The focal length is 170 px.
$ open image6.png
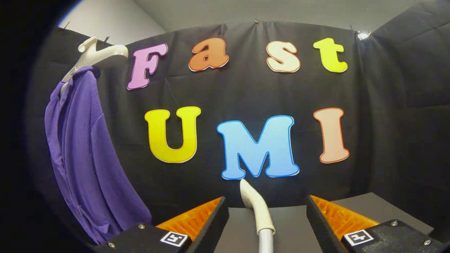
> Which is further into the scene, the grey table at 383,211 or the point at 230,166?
the point at 230,166
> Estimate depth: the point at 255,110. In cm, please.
75.4 cm
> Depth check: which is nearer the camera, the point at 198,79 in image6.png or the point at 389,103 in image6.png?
the point at 389,103 in image6.png
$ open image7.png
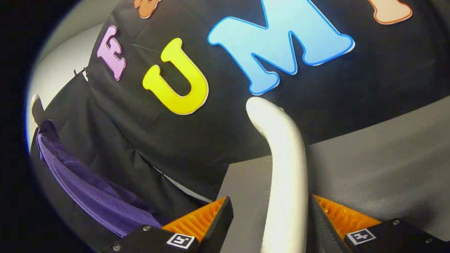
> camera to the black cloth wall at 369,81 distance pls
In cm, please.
32.9 cm
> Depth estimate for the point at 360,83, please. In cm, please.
34.6 cm
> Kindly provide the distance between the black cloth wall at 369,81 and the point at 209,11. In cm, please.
55.0 cm
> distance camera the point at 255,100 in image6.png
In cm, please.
76.1 cm
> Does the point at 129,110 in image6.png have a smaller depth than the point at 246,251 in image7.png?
nope
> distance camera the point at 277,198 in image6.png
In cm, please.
67.3 cm
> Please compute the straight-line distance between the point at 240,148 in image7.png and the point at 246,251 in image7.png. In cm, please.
56.5 cm
